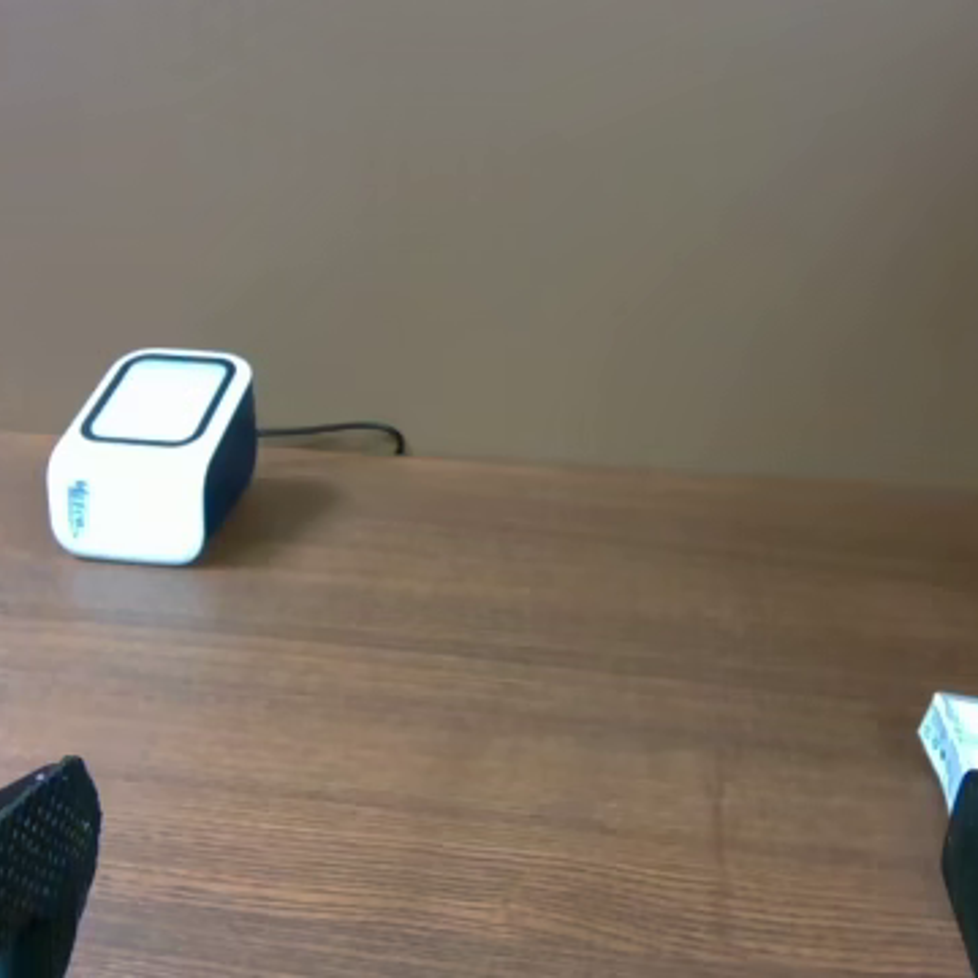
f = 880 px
How much further along its pointing direction must the tool tip go to reach the level of the white barcode scanner at x=153, y=463? [mm] Number only.
364
How far left or right should I steer the arm to line up with the white barcode scanner at x=153, y=463? [mm] Number only. Count left as positive.
202
